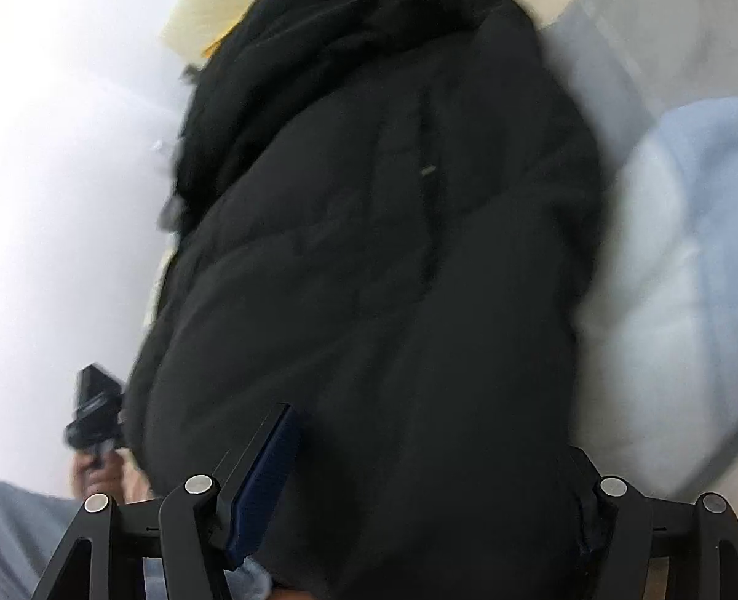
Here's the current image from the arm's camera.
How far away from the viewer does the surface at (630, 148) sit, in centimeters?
10.9 cm

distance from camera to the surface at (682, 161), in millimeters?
92 mm

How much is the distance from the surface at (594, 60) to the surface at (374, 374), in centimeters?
18.6 cm

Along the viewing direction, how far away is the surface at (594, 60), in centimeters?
13.9 cm

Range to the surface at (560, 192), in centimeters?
10.8 cm

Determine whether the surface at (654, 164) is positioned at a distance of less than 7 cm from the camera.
No

